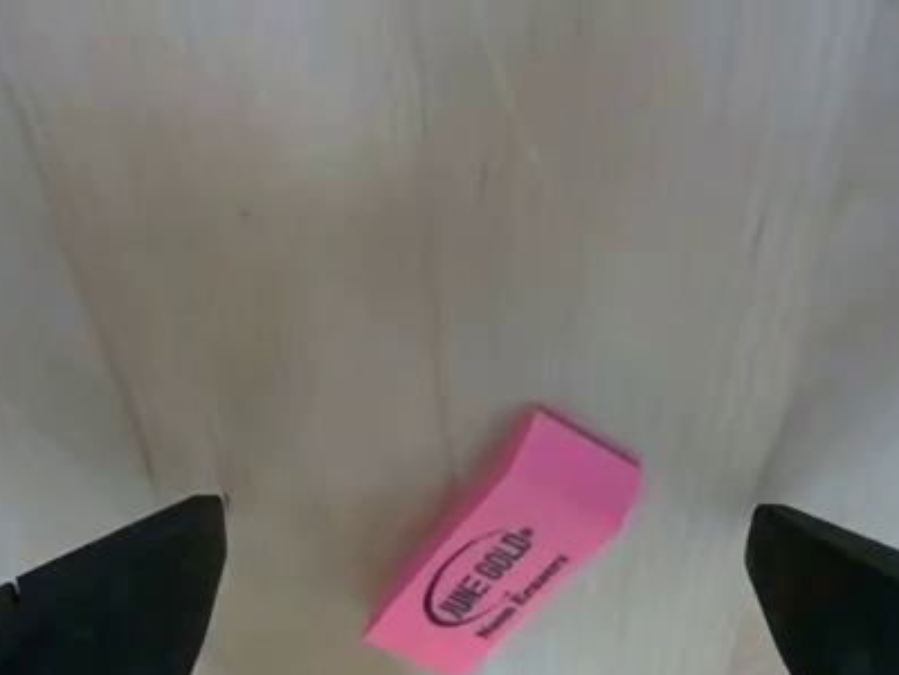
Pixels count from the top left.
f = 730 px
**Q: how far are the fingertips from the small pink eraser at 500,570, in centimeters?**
0.6 centimeters.

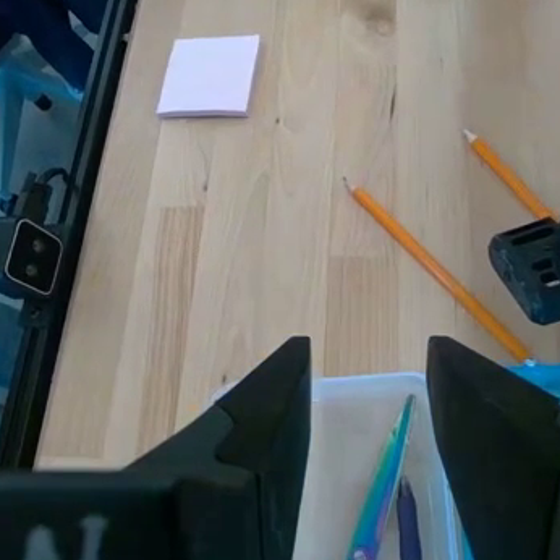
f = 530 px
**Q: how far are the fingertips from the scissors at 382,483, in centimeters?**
21.2 centimeters.

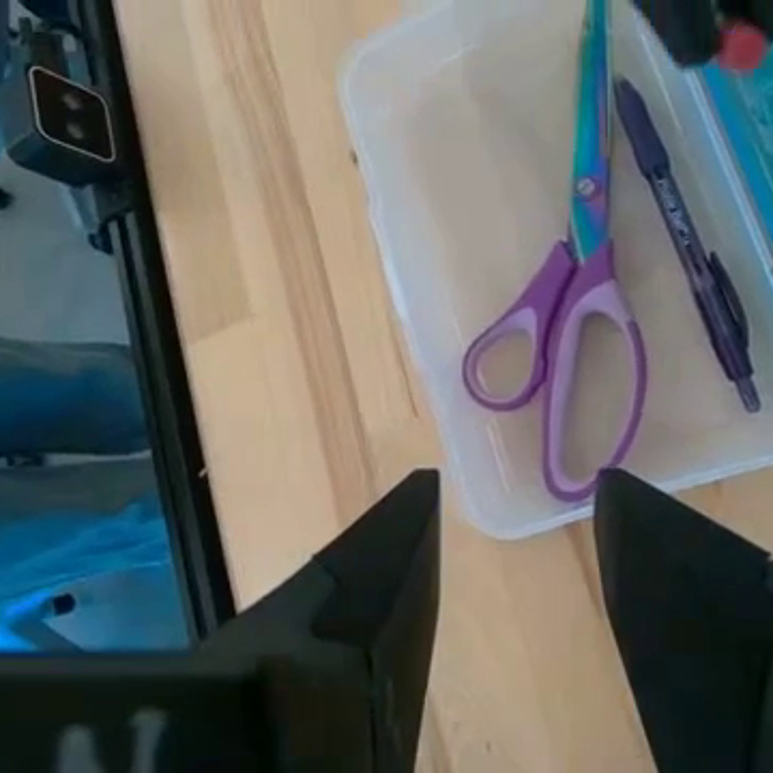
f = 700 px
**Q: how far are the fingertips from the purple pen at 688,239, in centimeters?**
18.6 centimeters.

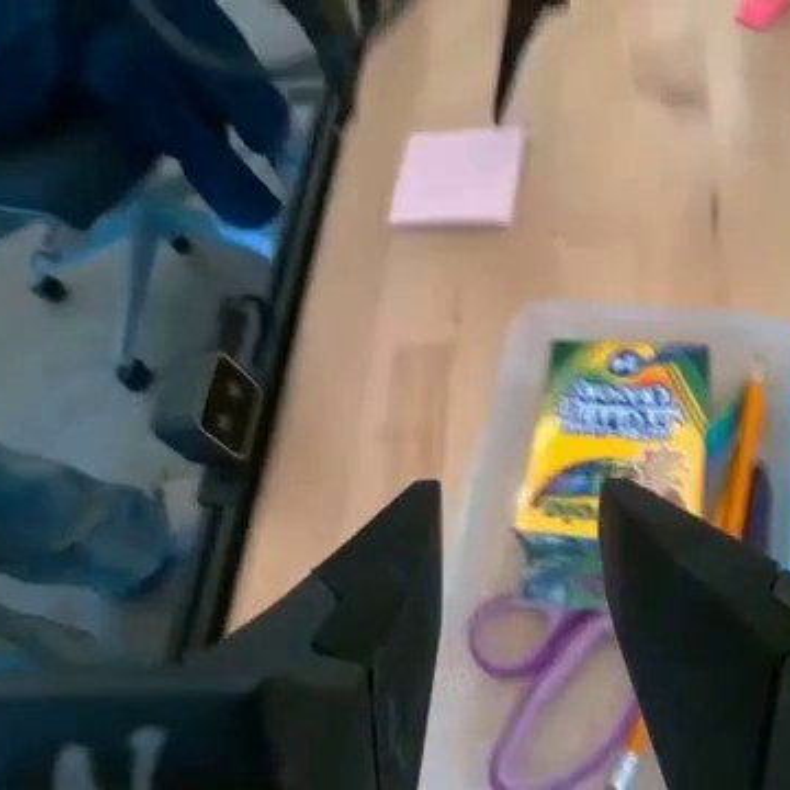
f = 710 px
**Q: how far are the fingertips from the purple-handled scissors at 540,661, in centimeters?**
20.3 centimeters.

